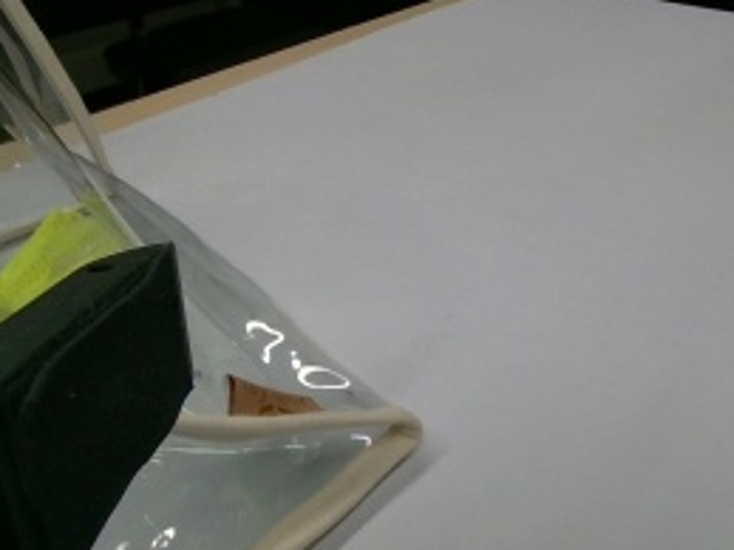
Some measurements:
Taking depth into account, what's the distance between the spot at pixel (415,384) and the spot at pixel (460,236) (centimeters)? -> 9.3 centimeters.
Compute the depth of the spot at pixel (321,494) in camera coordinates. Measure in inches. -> 7.1 inches.
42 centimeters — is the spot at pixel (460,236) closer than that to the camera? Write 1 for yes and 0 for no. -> 1
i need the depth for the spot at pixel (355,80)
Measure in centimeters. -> 46.5 centimeters.
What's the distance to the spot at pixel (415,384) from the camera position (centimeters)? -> 22.3 centimeters.
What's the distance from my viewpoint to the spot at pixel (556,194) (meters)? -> 0.311 meters.
